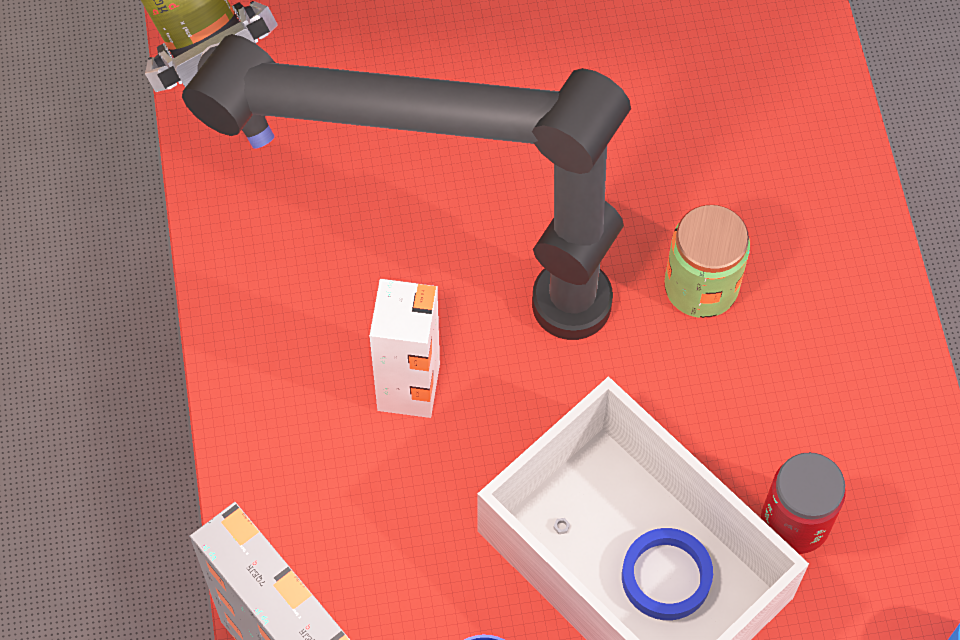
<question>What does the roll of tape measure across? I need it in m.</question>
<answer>0.10 m.</answer>
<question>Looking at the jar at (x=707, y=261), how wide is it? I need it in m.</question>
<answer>0.09 m.</answer>
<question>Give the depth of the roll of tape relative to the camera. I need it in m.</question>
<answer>2.31 m.</answer>
